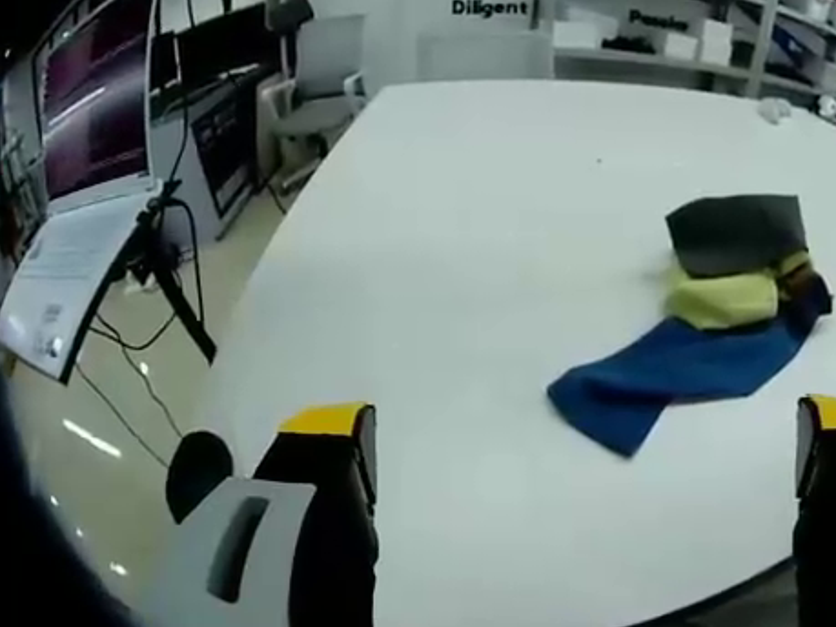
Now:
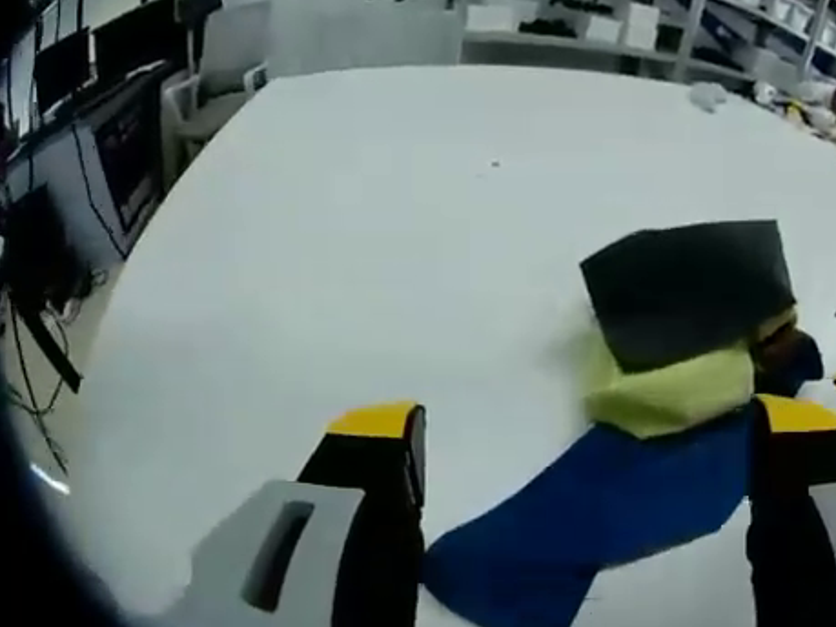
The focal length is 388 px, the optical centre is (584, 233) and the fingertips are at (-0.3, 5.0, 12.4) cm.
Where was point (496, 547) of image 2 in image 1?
[599, 381]
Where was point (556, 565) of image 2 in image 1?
[637, 399]
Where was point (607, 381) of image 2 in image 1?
[677, 284]
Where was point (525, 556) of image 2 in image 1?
[619, 388]
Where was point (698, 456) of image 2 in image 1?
[740, 345]
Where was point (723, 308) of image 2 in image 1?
[756, 247]
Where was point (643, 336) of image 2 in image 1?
[703, 259]
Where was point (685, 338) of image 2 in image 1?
[731, 262]
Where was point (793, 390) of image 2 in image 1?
[811, 322]
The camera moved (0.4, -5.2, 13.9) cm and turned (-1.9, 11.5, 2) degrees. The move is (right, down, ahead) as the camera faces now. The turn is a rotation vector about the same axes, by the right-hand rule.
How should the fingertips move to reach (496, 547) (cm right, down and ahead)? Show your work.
In image 1: (599, 381)
Lens distortion: too large to triangulate
Estimated depth ≈ 14.2 cm
Right of the camera ≈ -4.4 cm
Down from the camera ≈ 15.7 cm
From the fingertips = (right, down, depth) − fingertips = (-4.4, 15.7, 14.2) − (-0.3, 5.0, 12.4) = (-4.1, 10.7, 1.8) cm
Is that point where the fingertips would close? no
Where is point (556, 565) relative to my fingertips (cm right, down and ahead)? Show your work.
In image 1: (637, 399)
Lens distortion: too large to triangulate
Estimated depth ≈ 14.0 cm
Right of the camera ≈ -1.4 cm
Down from the camera ≈ 16.6 cm
From the fingertips = (right, down, depth) − fingertips = (-1.4, 16.6, 14.0) − (-0.3, 5.0, 12.4) = (-1.1, 11.6, 1.6) cm
Is that point where the fingertips would close? no
